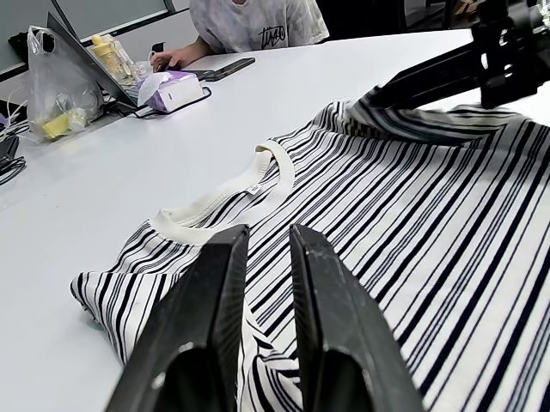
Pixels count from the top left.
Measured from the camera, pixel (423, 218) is 18.2 centimeters away.
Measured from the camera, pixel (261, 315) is 15.6 centimeters away.
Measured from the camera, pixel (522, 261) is 14.1 centimeters away.
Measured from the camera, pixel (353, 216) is 19.9 centimeters away.
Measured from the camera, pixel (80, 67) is 63.7 centimeters away.
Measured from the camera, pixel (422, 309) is 13.6 centimeters away.
